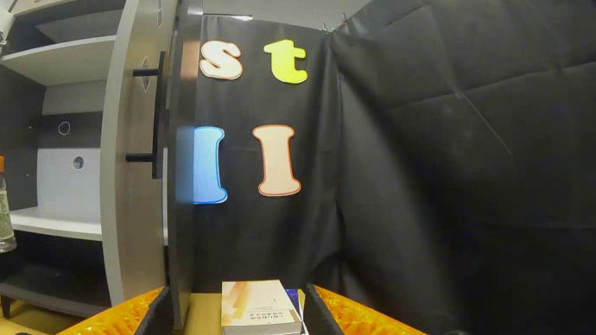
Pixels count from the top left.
Operator: Can you tell how far the surface at [426, 291] is from the camera? Use m.
Robot: 0.732
Operator: What is the Euclidean distance between the surface at [133, 133] and the surface at [288, 211]? Use m.
Robot: 0.858
Operator: Please compute the straight-line distance between the surface at [236, 258] and the surface at [352, 229]. Use m.
Robot: 0.471
